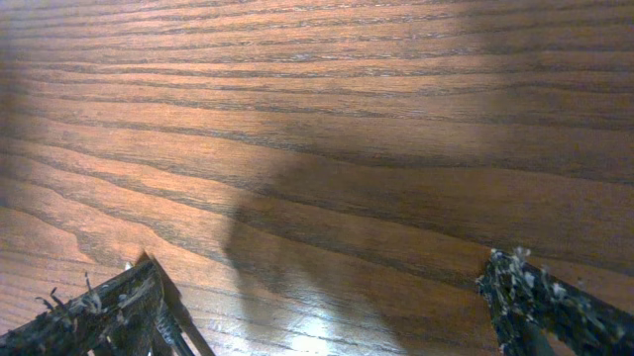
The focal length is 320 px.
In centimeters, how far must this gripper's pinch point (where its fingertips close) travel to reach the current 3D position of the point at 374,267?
2.5

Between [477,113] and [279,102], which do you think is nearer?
[477,113]

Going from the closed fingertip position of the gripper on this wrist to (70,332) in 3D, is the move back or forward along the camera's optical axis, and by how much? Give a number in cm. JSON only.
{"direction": "back", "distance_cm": 3.1}

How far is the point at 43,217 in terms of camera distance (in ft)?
0.509

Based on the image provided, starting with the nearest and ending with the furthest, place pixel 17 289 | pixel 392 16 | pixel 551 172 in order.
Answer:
pixel 551 172 < pixel 392 16 < pixel 17 289

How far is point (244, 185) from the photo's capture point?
0.126m

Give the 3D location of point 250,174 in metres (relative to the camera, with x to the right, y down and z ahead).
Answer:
(-0.025, -0.001, 0.126)

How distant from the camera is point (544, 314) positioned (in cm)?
6.9

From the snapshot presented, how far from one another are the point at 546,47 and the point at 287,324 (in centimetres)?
12.6

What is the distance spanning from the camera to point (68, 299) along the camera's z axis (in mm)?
144

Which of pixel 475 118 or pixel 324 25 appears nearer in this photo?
pixel 475 118

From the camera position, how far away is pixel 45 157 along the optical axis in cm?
16.0

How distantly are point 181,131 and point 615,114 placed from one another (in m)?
0.152

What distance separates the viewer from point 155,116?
14.3 centimetres

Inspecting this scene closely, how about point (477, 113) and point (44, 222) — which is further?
point (44, 222)

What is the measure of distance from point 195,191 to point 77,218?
65mm

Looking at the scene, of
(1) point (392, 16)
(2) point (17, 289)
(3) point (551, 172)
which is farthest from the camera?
(2) point (17, 289)

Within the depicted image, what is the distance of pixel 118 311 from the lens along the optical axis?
78mm

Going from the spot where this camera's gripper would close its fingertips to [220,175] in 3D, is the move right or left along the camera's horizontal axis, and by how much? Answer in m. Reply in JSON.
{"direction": "left", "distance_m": 0.038}

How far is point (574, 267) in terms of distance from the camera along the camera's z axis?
0.092 m

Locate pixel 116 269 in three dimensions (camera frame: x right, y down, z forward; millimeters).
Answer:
(-86, 40, 138)

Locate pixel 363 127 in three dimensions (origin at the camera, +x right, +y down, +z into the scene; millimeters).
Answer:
(17, -18, 115)

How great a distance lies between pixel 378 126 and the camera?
114mm

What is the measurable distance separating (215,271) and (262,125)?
0.060 m

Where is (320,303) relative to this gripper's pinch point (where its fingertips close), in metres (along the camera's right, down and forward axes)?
(0.002, 0.009, 0.016)

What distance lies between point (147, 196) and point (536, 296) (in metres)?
0.141

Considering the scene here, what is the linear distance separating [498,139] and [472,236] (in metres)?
0.032
